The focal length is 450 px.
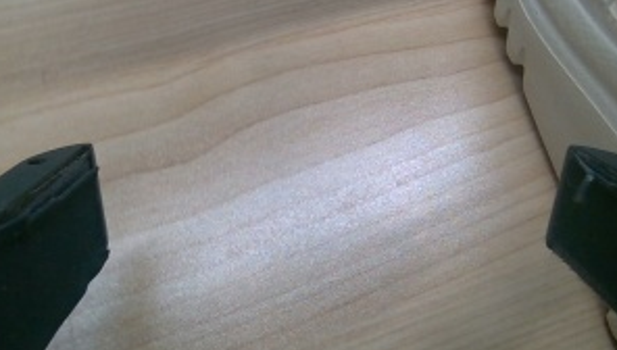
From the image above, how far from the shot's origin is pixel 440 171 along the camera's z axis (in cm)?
13.6

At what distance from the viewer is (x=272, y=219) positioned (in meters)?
0.122

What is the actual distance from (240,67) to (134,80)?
32 mm

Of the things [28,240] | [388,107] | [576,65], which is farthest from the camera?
[388,107]

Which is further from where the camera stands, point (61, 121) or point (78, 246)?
point (61, 121)

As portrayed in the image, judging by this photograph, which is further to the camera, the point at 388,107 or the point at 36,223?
the point at 388,107

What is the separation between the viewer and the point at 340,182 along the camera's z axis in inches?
5.12

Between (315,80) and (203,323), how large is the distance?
8.0 centimetres

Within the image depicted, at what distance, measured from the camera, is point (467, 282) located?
0.402ft

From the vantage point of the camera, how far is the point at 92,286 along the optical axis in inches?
4.29

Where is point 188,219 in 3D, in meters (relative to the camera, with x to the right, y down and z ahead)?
(-0.032, 0.012, 0.119)

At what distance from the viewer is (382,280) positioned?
11.9cm

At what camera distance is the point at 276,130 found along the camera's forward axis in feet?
0.441

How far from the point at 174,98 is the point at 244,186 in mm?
36

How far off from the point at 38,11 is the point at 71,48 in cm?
1.9

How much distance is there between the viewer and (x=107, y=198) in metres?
0.119

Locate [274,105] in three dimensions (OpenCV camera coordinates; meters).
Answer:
(-0.011, -0.021, 0.138)

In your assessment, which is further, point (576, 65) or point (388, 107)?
point (388, 107)

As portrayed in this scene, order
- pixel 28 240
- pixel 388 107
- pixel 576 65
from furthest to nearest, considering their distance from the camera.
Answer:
pixel 388 107
pixel 576 65
pixel 28 240

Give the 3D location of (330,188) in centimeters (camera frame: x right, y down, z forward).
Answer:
(0.6, 0.4, 12.9)

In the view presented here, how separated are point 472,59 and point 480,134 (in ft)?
0.099

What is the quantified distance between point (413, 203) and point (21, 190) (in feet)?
0.318

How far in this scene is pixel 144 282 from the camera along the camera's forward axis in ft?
0.365
